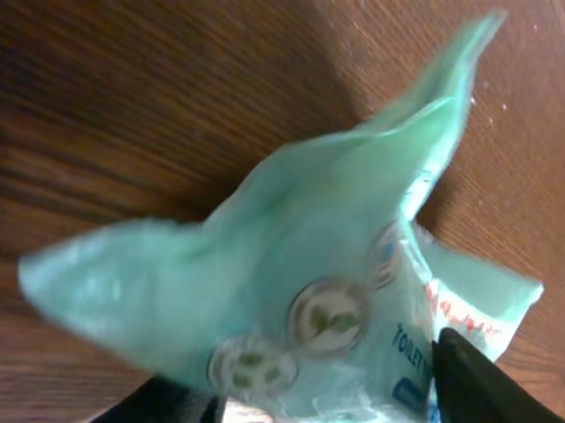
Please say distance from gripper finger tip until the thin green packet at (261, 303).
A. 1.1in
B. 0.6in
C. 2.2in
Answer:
A
